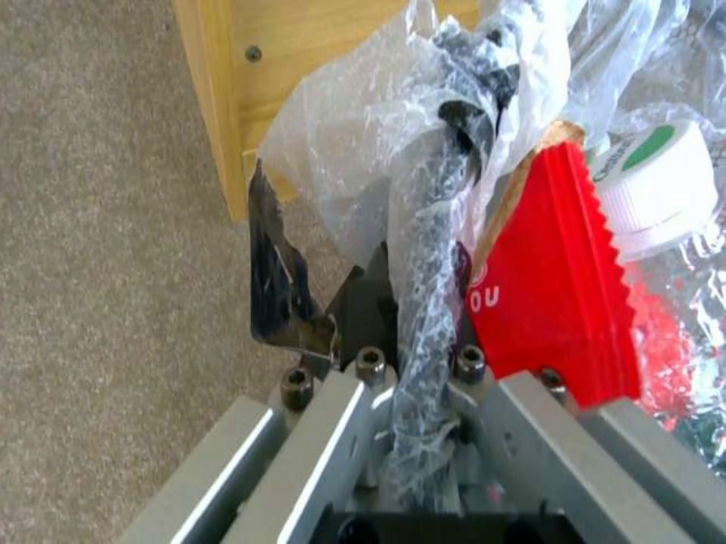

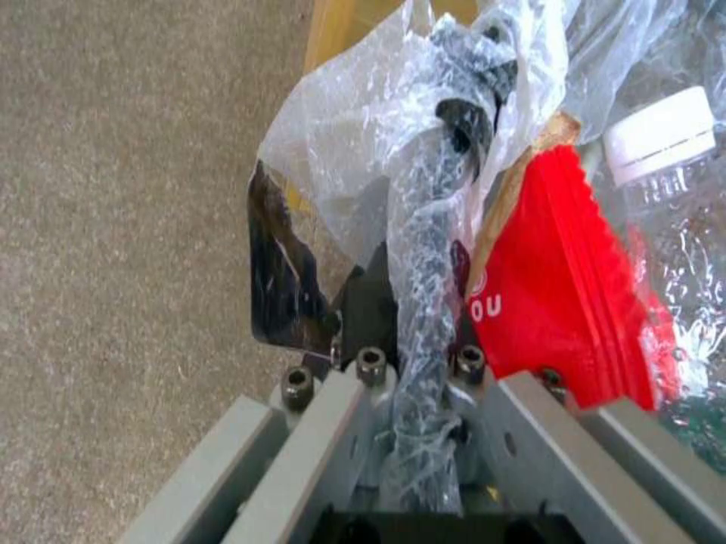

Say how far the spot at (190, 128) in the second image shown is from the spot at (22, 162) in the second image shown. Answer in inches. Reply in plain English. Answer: Around 5.3 in.
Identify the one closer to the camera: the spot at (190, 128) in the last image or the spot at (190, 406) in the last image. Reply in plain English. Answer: It's the spot at (190, 406) in the last image.
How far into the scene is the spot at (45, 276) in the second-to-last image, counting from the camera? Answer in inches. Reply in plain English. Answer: It's 12.3 in away.
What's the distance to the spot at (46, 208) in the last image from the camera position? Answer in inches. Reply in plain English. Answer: 12.1 in or so.
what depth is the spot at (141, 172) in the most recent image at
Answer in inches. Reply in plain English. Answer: About 13.3 in from the camera.
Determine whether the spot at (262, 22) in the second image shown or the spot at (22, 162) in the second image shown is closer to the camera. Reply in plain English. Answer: The spot at (22, 162) in the second image shown, I think.
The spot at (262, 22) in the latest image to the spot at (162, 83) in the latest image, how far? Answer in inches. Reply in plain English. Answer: Around 4.8 in, point to point.
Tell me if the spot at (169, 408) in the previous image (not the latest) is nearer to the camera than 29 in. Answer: yes
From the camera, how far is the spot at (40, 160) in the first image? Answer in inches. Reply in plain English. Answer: Close to 13.1 in.
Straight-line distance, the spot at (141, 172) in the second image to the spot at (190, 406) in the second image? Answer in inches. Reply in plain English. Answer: About 6.6 in, straight-line.
